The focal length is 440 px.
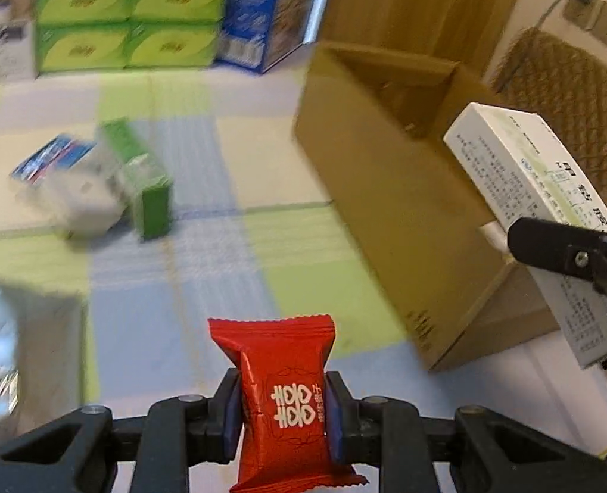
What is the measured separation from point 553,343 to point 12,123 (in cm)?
64.8

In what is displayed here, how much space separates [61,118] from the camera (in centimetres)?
45.9

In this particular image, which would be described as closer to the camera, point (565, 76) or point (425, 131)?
point (425, 131)

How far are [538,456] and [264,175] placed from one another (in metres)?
0.42

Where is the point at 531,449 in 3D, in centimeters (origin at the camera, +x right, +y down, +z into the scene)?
(4.8, 4.1, 7.7)

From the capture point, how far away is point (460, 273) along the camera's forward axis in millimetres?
295

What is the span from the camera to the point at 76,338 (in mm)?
266

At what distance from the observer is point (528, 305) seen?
0.994 ft

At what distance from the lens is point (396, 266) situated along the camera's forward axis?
0.37 metres

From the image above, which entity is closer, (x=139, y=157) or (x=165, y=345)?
(x=165, y=345)

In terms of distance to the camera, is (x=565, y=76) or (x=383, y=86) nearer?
(x=383, y=86)

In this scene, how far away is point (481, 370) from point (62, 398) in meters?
0.32

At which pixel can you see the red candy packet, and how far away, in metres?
[280,400], 0.126 metres

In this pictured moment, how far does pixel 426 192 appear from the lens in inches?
12.46

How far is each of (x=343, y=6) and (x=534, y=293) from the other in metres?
0.68

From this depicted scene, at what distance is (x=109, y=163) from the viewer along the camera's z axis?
368 mm

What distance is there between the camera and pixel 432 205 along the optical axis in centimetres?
31.3

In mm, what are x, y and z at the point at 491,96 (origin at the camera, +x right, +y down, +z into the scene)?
(229, -185, 488)

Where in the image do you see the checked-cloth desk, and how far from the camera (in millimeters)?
[205,275], 358 millimeters
